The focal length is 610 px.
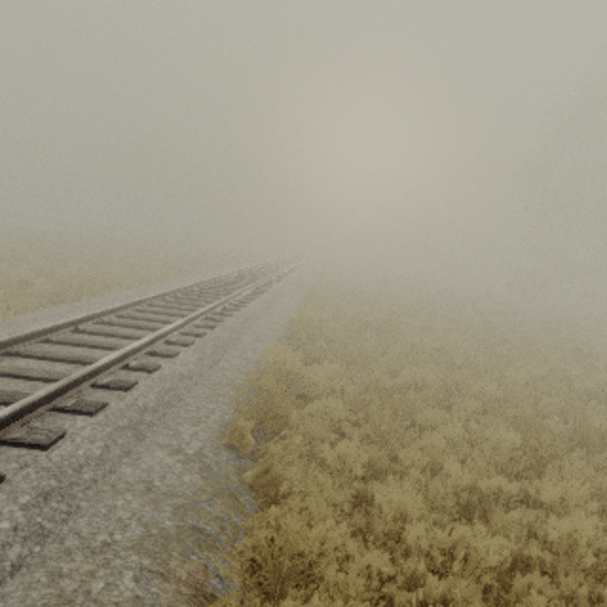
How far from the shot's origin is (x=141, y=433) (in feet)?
21.7

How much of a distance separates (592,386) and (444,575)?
9378 millimetres

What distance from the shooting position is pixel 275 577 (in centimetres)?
463

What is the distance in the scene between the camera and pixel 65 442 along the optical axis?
228 inches

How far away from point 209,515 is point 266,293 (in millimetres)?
17337

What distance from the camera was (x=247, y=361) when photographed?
11.1m

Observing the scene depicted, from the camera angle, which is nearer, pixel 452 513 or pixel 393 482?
pixel 452 513

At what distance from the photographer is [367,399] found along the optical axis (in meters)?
9.83

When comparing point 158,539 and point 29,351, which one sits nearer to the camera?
point 158,539

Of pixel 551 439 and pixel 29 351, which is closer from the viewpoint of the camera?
pixel 551 439

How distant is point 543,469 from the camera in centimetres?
766

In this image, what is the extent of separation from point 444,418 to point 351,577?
583 centimetres

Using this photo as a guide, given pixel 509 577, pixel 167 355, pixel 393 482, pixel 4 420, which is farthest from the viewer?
pixel 167 355

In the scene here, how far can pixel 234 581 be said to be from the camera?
14.6 ft

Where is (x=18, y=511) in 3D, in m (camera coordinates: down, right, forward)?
(1.52, -2.03, 4.46)

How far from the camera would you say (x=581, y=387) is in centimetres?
1265

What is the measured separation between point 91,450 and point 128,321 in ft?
22.6

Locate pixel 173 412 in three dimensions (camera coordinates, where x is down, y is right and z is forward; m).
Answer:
(1.38, -1.56, 7.56)

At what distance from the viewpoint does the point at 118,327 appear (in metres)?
12.0

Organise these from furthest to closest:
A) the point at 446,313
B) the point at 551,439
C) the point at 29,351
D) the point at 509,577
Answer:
the point at 446,313 > the point at 29,351 > the point at 551,439 > the point at 509,577
